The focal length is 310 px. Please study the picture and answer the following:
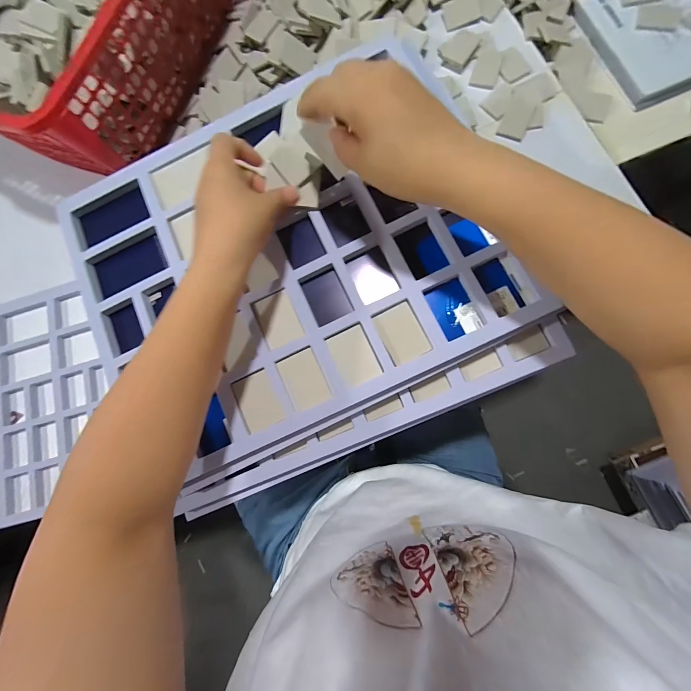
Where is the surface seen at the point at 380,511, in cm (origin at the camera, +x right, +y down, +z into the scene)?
(3.5, 16.5, 31.3)

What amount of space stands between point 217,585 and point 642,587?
57.28 inches

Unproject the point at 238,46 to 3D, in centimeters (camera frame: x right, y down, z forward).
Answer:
(-18.0, -50.5, 53.2)

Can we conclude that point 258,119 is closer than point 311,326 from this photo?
No

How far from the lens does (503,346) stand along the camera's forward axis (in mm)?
305

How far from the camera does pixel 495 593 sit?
18.3cm

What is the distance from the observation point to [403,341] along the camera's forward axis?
0.298 meters

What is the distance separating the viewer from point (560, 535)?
0.816 feet

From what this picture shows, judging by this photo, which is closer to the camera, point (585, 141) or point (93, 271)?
point (93, 271)

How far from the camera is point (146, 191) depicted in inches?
14.02

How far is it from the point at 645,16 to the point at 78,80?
82.5 cm

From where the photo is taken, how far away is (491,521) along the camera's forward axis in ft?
0.945

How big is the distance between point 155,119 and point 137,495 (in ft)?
1.896

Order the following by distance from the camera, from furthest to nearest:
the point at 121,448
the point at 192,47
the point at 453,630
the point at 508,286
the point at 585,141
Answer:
the point at 192,47
the point at 585,141
the point at 508,286
the point at 121,448
the point at 453,630

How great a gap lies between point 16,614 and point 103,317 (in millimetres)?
257

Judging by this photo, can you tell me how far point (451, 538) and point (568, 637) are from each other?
8.3 centimetres

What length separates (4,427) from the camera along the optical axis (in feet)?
1.631

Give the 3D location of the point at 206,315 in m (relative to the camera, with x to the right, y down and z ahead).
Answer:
(-0.105, -0.022, 0.238)

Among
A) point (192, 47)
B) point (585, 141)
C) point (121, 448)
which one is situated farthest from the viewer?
point (192, 47)

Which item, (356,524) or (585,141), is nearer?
(356,524)

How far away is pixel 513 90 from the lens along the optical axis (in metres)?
0.485

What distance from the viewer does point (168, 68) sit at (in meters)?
0.488

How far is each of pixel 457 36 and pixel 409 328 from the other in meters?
0.544
